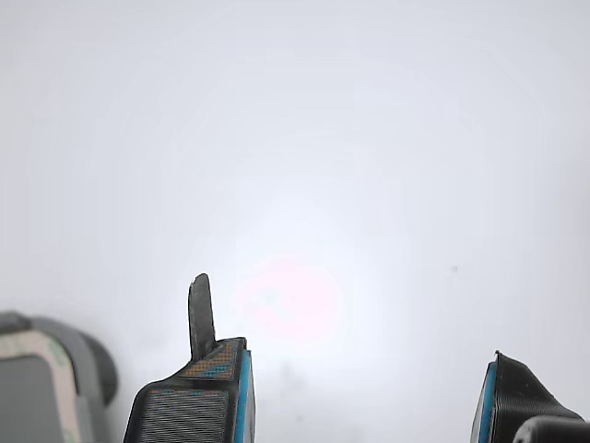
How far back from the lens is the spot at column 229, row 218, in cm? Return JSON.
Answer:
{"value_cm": 36.6}
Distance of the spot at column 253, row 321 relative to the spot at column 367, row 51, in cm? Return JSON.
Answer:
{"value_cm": 18.7}
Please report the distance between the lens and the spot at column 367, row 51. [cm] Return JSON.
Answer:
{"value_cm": 39.7}
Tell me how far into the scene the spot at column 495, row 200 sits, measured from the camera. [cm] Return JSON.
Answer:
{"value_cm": 37.5}
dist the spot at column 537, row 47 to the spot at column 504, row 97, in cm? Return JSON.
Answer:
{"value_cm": 5.6}
